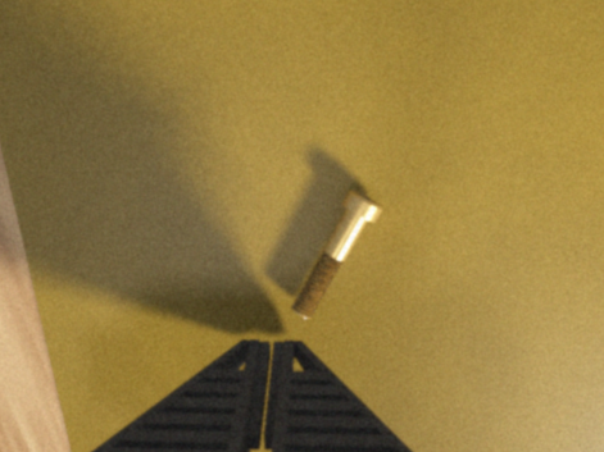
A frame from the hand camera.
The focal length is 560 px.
Camera distance of the bolt at (336, 251)?
[A] 16.2 centimeters [B] 10.9 centimeters
B
What's the distance from my viewpoint to pixel (92, 103)?
[A] 21.8 centimeters [B] 11.1 centimeters
B
What's the depth to pixel (585, 261)?
[A] 4.5 centimeters [B] 11.5 centimeters [C] 7.2 centimeters [D] 18.4 centimeters
B
From where this photo was taken, how far away is pixel (63, 26)?
[A] 10.7 centimeters [B] 7.2 centimeters
A
What's the depth to pixel (244, 41)?
[A] 2.4 centimeters [B] 4.0 centimeters [C] 10.7 centimeters [D] 6.5 centimeters
C
How far into the scene is pixel (581, 23), counting from the camera?
[A] 10.5 centimeters [B] 7.2 centimeters
A
